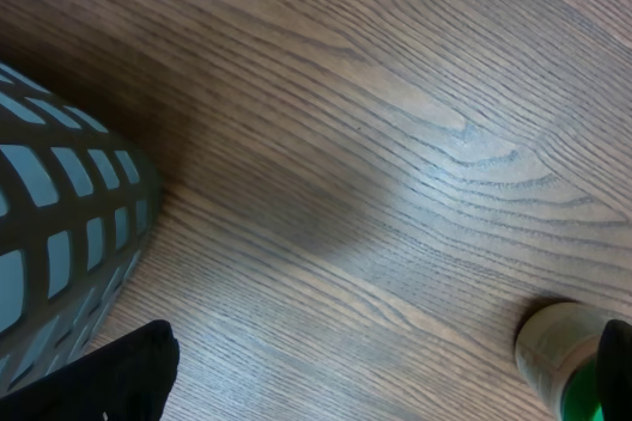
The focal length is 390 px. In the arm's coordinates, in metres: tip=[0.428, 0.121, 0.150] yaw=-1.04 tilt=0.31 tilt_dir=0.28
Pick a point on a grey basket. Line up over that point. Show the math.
Grey basket: pixel (71, 182)
Going straight down, the gripper lands at: (346, 221)
Error right in the picture ≈ -0.097 m
Error up in the picture ≈ 0.034 m
Picture right, in the arm's axes = (cos(yaw), sin(yaw)) = (cos(-1.04), sin(-1.04)) = (0.506, -0.862)
Picture up, in the arm's axes = (-sin(yaw), cos(yaw)) = (0.862, 0.506)
Move = error right * picture right + error up * picture up = -0.097 * (0.506, -0.862) + 0.034 * (0.862, 0.506) = (-0.020, 0.101) m
Goal = tip + move = (0.428, 0.121) + (-0.020, 0.101) = (0.408, 0.222) m
Distance to move = sqrt((-0.020)^2 + 0.101^2) = 0.103 m
Lined up already (within 0.02 m)? 0.103 >= 0.02, so no
